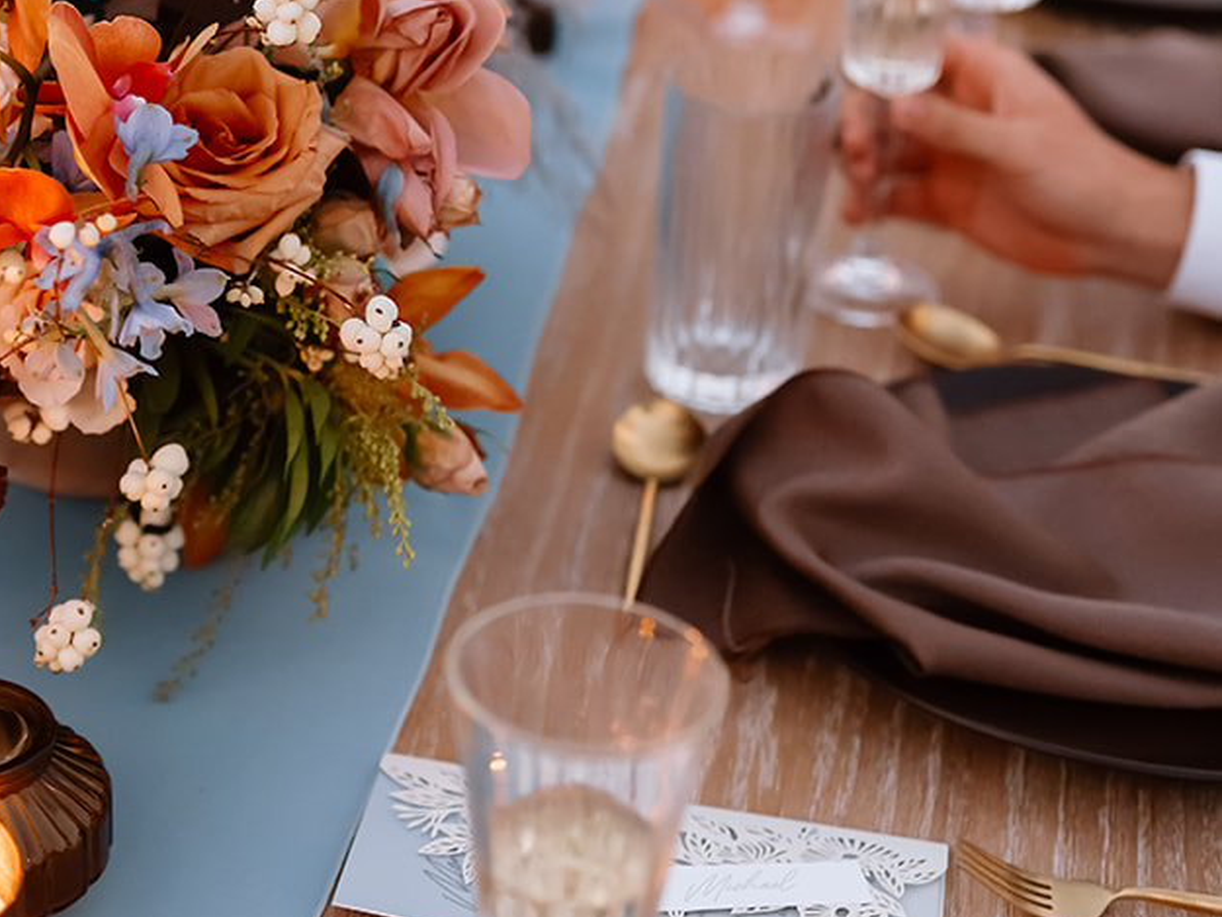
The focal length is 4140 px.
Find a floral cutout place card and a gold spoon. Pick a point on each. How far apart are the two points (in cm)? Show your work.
Floral cutout place card: at (710, 892), depth ~ 104.9 cm
Gold spoon: at (988, 347), depth ~ 129.0 cm
Offset in the image plane ~ 17.7 cm
Depth offset = 129.0 - 104.9 = 24.1 cm
Total distance = sqrt(offset in the image plane**2 + depth offset**2) = sqrt(17.7**2 + 24.1**2) = 29.9 cm
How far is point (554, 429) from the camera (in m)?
1.268
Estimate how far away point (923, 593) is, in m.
1.120
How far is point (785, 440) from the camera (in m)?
1.161
